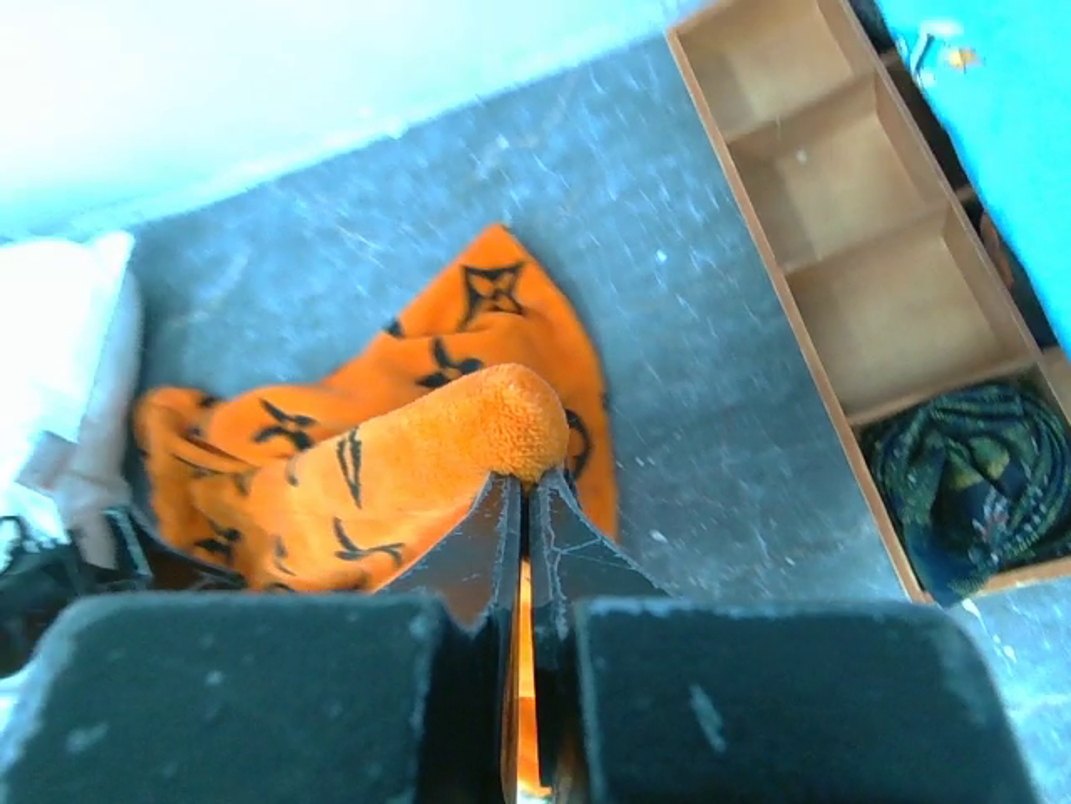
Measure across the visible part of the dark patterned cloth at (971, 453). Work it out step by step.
Real size ≈ 7.8 cm
Edge pixels: (946, 393), (1019, 564)
Size in the image = sqrt((1019 - 946)^2 + (564 - 393)^2) = 186 px
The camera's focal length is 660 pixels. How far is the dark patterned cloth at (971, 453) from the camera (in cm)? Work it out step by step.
Distance from the camera = focal length * real size / size in the image = 660 * 7.8 / 186 = 27.7 cm
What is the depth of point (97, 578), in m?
0.415
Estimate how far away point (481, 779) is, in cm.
6.0
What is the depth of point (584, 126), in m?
0.458
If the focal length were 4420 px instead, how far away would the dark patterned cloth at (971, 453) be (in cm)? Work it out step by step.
Distance from the camera = focal length * real size / size in the image = 4420 * 7.8 / 186 = 185.4 cm
